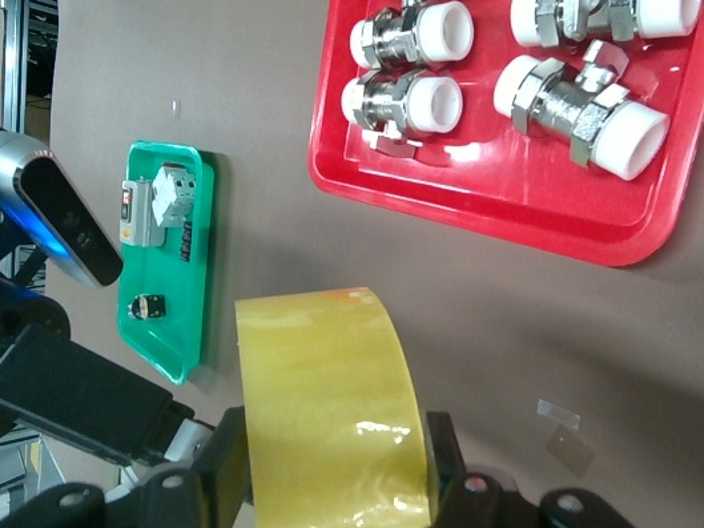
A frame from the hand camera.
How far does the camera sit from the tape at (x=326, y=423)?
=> 14.4 cm
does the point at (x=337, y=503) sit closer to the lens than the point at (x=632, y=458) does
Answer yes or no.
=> yes
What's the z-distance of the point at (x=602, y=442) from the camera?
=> 33.2 cm
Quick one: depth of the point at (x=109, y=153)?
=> 99.6 cm
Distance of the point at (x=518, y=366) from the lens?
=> 37.5 cm
